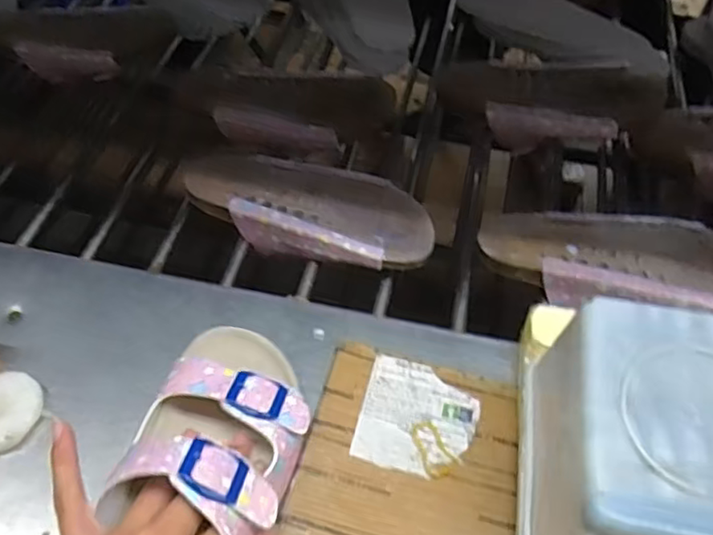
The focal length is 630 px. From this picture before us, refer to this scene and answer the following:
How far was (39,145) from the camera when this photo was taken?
0.619 m

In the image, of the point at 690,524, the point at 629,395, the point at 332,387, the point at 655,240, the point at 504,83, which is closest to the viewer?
the point at 690,524

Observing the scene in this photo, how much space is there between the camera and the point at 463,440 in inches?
15.33

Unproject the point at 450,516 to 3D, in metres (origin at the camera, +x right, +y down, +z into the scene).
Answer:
(0.053, 0.143, 0.363)

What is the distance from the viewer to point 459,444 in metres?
0.388

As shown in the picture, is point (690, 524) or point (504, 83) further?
point (504, 83)

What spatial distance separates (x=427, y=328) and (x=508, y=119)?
0.888 ft

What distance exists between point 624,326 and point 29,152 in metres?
0.573

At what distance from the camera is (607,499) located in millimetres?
258

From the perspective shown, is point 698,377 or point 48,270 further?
point 48,270

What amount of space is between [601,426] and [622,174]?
792 mm

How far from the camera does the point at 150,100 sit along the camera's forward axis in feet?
2.119

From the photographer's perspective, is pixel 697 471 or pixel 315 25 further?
pixel 315 25

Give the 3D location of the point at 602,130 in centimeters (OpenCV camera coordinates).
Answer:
(23.3, -13.0, 60.8)

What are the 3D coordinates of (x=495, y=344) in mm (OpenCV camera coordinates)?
(96, 53, 441)

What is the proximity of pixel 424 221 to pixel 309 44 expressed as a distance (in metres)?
0.326

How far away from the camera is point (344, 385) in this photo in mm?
407

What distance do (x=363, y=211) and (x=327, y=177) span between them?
0.164 ft

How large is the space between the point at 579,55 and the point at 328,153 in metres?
0.296

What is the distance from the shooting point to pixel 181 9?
2.385ft

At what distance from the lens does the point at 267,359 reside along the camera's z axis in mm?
406

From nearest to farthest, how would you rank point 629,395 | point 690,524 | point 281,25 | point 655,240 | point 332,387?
point 690,524
point 629,395
point 332,387
point 655,240
point 281,25

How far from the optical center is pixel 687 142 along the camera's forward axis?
0.619 metres
